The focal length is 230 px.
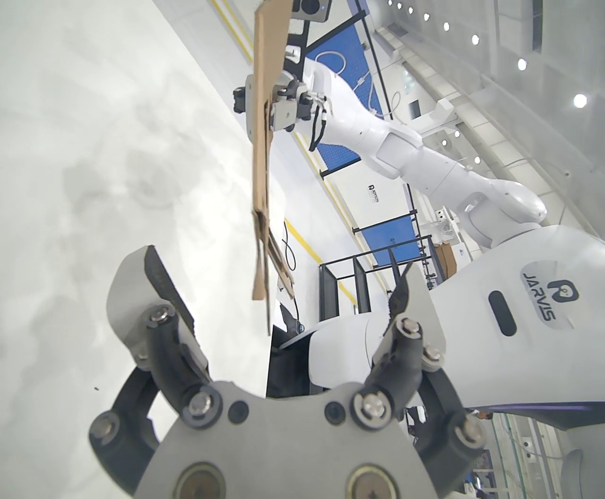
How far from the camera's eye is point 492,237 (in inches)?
17.71

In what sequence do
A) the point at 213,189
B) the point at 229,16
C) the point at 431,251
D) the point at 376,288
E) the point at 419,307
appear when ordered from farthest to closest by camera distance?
the point at 376,288 → the point at 229,16 → the point at 431,251 → the point at 213,189 → the point at 419,307

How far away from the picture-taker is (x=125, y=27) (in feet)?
1.084

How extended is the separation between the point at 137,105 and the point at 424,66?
661.0cm

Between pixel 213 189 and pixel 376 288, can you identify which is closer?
pixel 213 189

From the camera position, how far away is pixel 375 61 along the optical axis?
2.344 meters

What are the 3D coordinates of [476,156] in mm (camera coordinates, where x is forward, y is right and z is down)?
(4426, 3829, -1992)

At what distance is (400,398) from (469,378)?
41.2cm

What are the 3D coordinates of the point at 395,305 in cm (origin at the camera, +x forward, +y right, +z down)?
(9.9, 4.7, 2.3)

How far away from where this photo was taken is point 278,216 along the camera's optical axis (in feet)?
2.197

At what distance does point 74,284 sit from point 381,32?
696.2 centimetres

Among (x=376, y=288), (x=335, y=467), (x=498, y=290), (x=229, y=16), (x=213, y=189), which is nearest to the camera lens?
(x=335, y=467)

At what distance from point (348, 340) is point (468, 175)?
450 mm

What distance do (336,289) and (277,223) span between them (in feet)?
6.363

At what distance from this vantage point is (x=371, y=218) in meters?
3.961

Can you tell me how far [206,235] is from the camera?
38.9cm

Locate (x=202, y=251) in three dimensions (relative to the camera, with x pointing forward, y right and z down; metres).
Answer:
(0.372, -0.144, -0.004)

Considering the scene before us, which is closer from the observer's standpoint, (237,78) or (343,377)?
(343,377)

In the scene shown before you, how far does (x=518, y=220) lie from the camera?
15.87 inches

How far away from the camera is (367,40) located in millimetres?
2220

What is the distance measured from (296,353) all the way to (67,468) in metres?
0.721

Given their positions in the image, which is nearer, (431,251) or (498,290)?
(498,290)

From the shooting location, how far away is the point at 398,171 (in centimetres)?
49.4
